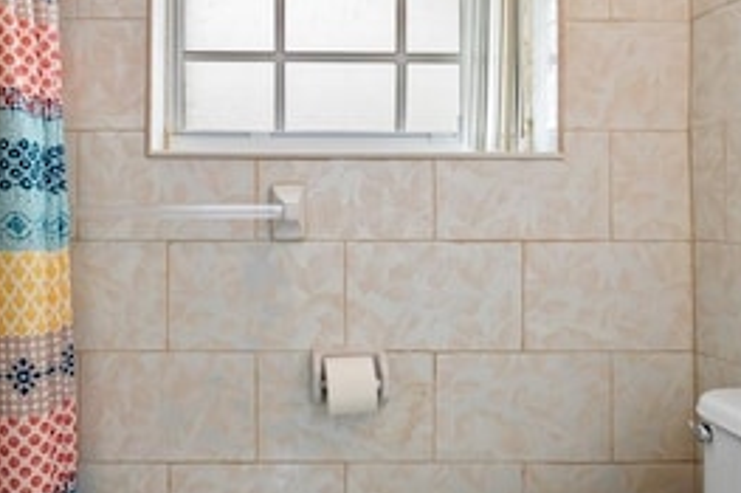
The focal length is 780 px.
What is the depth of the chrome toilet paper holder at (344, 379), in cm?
153.8
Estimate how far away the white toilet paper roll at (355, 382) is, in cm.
147.9
